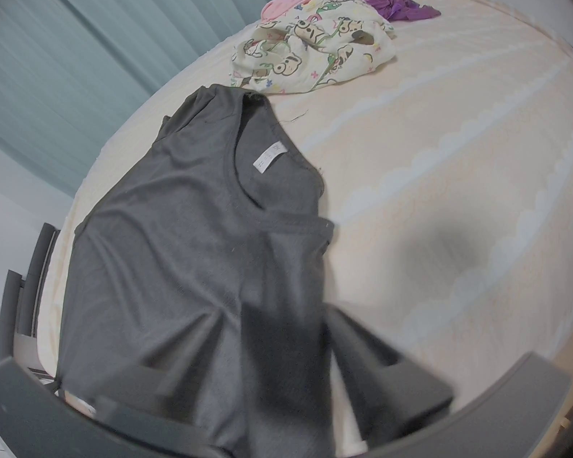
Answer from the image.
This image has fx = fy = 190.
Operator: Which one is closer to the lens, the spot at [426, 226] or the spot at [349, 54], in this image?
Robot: the spot at [426, 226]
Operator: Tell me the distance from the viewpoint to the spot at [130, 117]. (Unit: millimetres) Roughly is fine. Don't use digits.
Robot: seven hundred ninety-five millimetres
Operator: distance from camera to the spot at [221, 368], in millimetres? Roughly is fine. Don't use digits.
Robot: one hundred three millimetres
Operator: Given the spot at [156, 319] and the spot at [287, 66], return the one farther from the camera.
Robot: the spot at [287, 66]
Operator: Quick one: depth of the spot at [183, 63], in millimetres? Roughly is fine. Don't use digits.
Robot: nine hundred ten millimetres
